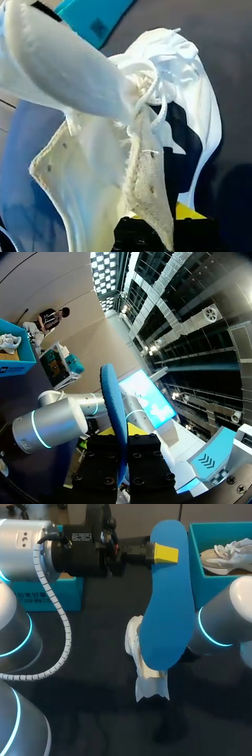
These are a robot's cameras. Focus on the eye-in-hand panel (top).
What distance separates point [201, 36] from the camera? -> ~21.5 cm
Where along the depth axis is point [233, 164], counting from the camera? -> ~13.1 cm
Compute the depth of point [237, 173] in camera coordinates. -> ~12.6 cm
